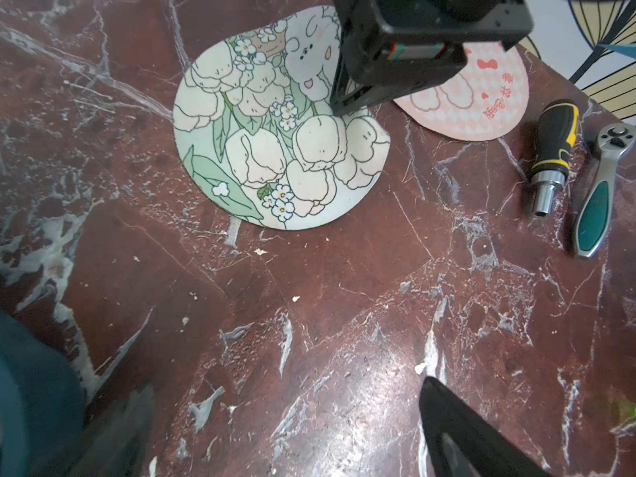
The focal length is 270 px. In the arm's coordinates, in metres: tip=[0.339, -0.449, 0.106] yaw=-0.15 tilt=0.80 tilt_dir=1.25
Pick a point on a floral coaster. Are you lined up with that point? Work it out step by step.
Floral coaster: at (286, 164)
Where the gripper would land if lowered vertically: (264, 361)
Offset right in the image ≈ 0.014 m
Offset up in the image ≈ 0.137 m
Image right, in the arm's axes = (cos(yaw), sin(yaw)) = (cos(-0.15), sin(-0.15)) = (0.989, -0.149)
Image up, in the arm's axes = (-sin(yaw), cos(yaw)) = (0.149, 0.989)
Move = offset right × image right + offset up × image up = 0.014 × (0.989, -0.149) + 0.137 × (0.149, 0.989) = (0.034, 0.133) m
Goal = tip + move = (0.339, -0.449) + (0.034, 0.133) = (0.373, -0.316) m
Length of the move = √(0.034² + 0.133²) = 0.137 m
Lined up (within 0.02 m)? 0.137 ≥ 0.02, so no
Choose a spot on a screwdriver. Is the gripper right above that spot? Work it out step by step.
Screwdriver: at (556, 125)
Where the gripper would land if lowered vertically: (264, 361)
Offset right in the image ≈ 0.262 m
Offset up in the image ≈ 0.185 m
Image right, in the arm's axes = (cos(yaw), sin(yaw)) = (cos(-0.15), sin(-0.15)) = (0.989, -0.149)
Image up, in the arm's axes = (-sin(yaw), cos(yaw)) = (0.149, 0.989)
Move = offset right × image right + offset up × image up = 0.262 × (0.989, -0.149) + 0.185 × (0.149, 0.989) = (0.287, 0.144) m
Goal = tip + move = (0.339, -0.449) + (0.287, 0.144) = (0.626, -0.305) m
Length of the move = √(0.287² + 0.144²) = 0.321 m
Lined up (within 0.02 m)? 0.321 ≥ 0.02, so no
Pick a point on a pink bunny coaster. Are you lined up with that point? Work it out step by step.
Pink bunny coaster: at (474, 108)
Where the gripper would land if lowered vertically: (264, 361)
Offset right in the image ≈ 0.202 m
Offset up in the image ≈ 0.212 m
Image right, in the arm's axes = (cos(yaw), sin(yaw)) = (cos(-0.15), sin(-0.15)) = (0.989, -0.149)
Image up, in the arm's axes = (-sin(yaw), cos(yaw)) = (0.149, 0.989)
Move = offset right × image right + offset up × image up = 0.202 × (0.989, -0.149) + 0.212 × (0.149, 0.989) = (0.231, 0.180) m
Goal = tip + move = (0.339, -0.449) + (0.231, 0.180) = (0.570, -0.269) m
Length of the move = √(0.231² + 0.180²) = 0.293 m
Lined up (within 0.02 m)? 0.293 ≥ 0.02, so no
